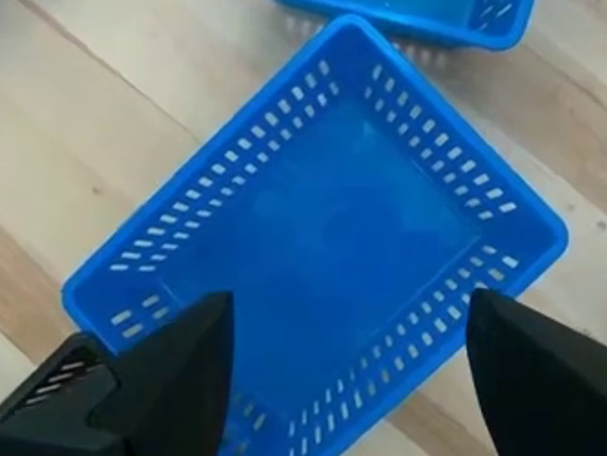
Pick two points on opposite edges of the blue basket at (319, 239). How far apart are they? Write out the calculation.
True span: about 11.5 cm
Edges: (200, 149), (425, 382)
Apparent span = sqrt((425 - 200)^2 + (382 - 149)^2) = 324 px
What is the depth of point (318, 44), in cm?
20.8
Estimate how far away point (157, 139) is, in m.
0.278
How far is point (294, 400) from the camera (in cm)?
27.0
